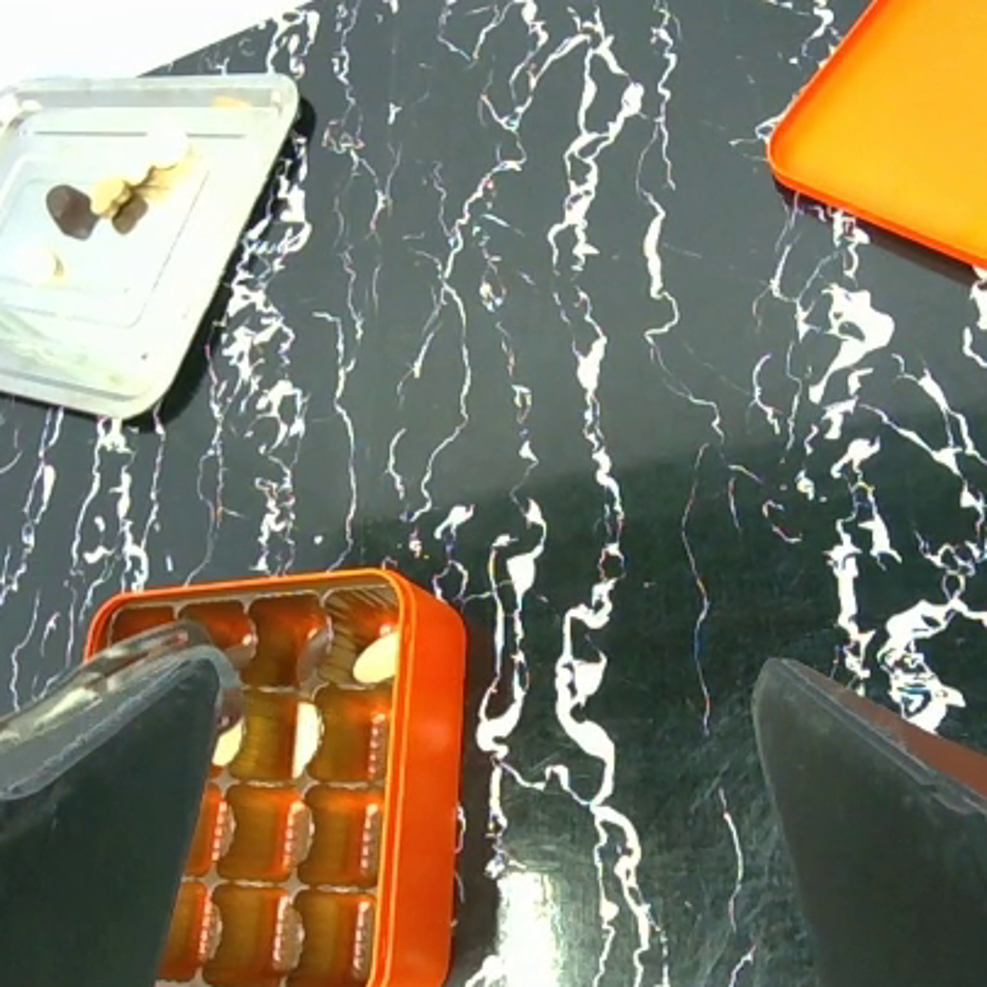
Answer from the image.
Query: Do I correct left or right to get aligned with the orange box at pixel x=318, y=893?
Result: Left.
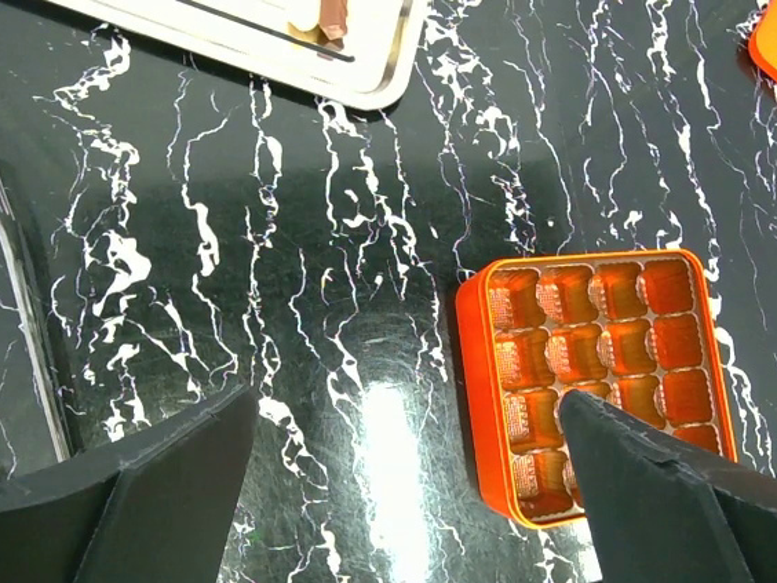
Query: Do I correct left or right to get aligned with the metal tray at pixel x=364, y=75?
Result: Left.
